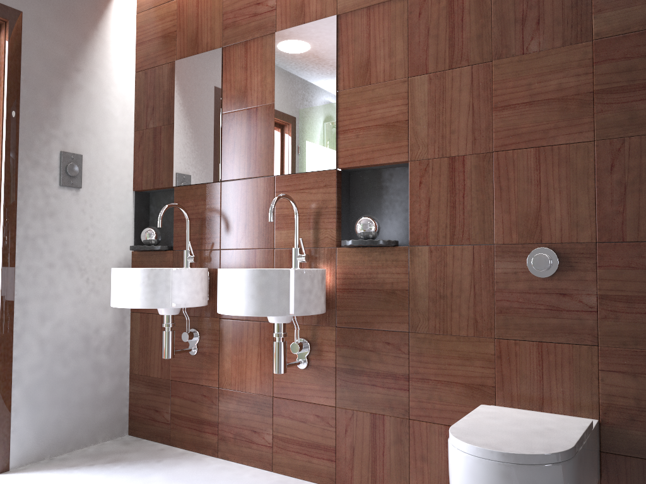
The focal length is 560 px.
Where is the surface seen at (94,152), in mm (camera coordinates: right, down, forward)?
(-1128, -441, 2767)

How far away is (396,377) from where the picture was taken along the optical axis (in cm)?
208

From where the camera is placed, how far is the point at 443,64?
2.03 meters

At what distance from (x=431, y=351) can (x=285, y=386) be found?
0.68m

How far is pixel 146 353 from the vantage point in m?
2.84

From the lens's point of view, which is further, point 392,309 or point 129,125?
point 129,125

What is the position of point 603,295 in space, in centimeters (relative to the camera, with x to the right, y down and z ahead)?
(86, 16, 171)

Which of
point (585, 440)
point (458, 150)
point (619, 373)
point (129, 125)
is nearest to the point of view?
point (585, 440)

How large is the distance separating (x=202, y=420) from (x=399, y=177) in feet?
4.74

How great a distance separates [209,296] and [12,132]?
3.65 ft

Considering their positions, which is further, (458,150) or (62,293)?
(62,293)

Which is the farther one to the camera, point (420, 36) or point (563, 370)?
point (420, 36)

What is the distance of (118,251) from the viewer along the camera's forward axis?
9.42ft

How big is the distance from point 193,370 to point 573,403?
5.48 feet

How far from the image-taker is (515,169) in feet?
6.14

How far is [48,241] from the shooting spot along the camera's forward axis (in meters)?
2.55

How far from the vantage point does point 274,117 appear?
2.45 metres

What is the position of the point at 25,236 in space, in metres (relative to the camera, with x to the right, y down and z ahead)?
(-1.31, -0.03, 2.47)

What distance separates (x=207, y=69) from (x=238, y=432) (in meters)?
1.70

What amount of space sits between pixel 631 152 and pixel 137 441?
2.51 meters

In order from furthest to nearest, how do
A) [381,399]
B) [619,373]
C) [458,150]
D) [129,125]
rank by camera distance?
1. [129,125]
2. [381,399]
3. [458,150]
4. [619,373]

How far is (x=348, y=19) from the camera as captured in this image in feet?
7.43

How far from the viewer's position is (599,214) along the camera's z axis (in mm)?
1722
